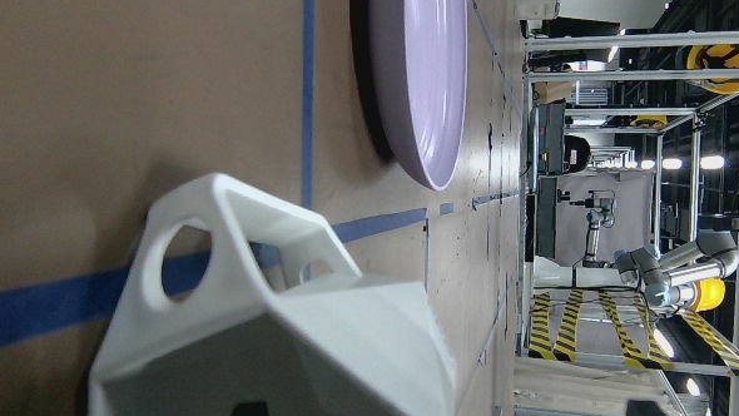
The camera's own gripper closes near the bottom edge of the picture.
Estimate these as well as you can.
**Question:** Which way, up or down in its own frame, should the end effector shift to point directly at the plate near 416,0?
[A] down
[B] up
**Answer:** [B]

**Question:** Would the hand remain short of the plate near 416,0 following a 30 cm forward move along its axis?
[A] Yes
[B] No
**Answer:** [B]

